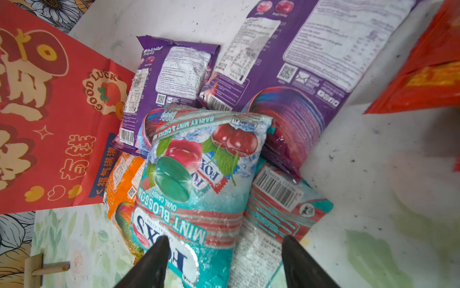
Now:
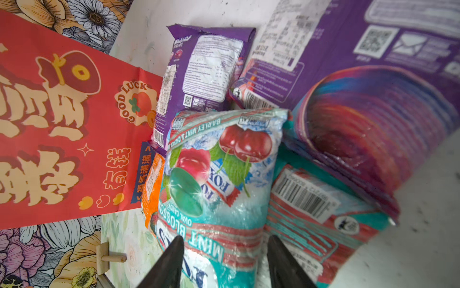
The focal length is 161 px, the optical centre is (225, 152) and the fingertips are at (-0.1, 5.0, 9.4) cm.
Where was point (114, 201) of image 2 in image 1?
[69, 194]
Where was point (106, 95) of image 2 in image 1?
[73, 80]
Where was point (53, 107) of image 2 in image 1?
[10, 82]
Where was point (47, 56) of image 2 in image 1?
[10, 29]
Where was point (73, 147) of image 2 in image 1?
[29, 128]
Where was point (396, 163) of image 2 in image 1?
[297, 146]
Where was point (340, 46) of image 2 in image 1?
[270, 72]
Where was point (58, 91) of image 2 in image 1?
[19, 67]
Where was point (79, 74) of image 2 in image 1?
[45, 53]
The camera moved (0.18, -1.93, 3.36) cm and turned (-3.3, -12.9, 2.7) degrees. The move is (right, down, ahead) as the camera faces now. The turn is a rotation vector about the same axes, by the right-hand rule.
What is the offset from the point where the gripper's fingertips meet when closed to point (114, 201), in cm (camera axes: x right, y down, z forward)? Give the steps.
Match in image 1: (69, 194)
Lens distortion: small
Without the rotation = (69, 194) rotated by (3.3, 12.9, -2.7) degrees = (130, 184)
Parallax in y = 184 − 201 = -17 px
Pixels from centre = 184 − 152 = 32 px
Depth = (focal length × move down − pixels from centre × move ahead) / parallax = (161 × (-1.93) − 32 × 3.36) / (-17) = (-310.73 − 107.52) / (-17) = -418.25 / (-17) = 24.6 cm
Right of the camera ≈ -17.0 cm
Down from the camera ≈ 7.0 cm
Offset = (right, down, depth) − fingertips = (-17.0, 7.0, 24.6) − (-0.1, 5.0, 9.4) = (-16.9, 2.0, 15.2) cm
Between the fingers? no
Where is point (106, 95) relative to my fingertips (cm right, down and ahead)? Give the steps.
Match in image 1: (73, 80)
Lens distortion: small
Without the rotation = (73, 80) rotated by (3.3, 12.9, -2.7) degrees = (125, 87)
Parallax in x = 125 − 106 = 19 px
Pixels from centre = 125 − 225 = -100 px
Depth = (focal length × move right − pixels from centre × move ahead) / parallax = (161 × 0.18 − (-100) × 3.36) / 19 = (28.98 − (-336)) / 19 = 364.98 / 19 = 19.2 cm
Right of the camera ≈ -14.2 cm
Down from the camera ≈ -6.3 cm
Offset = (right, down, depth) − fingertips = (-14.2, -6.3, 19.2) − (-0.1, 5.0, 9.4) = (-14.1, -11.3, 9.8) cm
Between the fingers? no
